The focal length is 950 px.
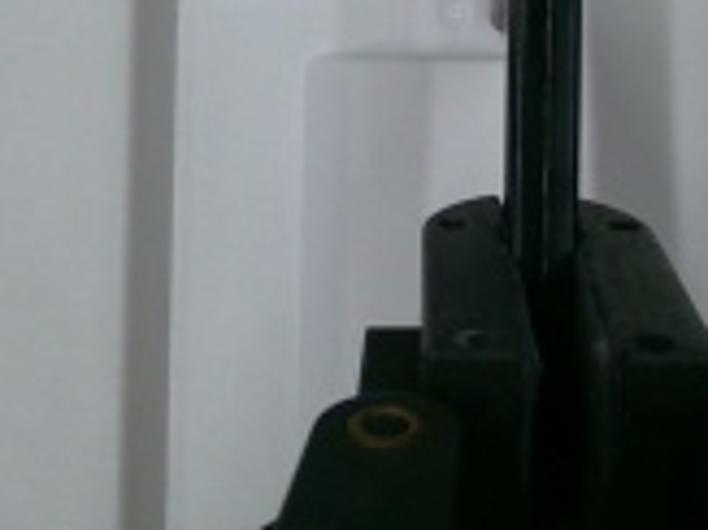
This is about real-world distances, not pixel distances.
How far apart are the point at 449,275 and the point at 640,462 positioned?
0.025 meters

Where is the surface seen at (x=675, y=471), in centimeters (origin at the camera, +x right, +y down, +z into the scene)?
(2.5, 1.6, 7.4)

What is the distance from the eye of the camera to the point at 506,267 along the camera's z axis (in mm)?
90

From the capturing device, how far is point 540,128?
0.088 meters

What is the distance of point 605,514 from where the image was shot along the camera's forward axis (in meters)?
0.075

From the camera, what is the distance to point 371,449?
0.228 ft

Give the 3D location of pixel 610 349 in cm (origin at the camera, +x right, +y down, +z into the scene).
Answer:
(2.0, 0.7, 7.4)

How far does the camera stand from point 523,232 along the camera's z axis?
3.57 inches

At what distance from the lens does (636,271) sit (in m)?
0.087

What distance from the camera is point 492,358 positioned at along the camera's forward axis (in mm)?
75

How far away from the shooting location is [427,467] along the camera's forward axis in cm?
6.7

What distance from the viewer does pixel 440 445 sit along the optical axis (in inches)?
2.72

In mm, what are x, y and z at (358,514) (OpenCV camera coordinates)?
(0, 16, 63)
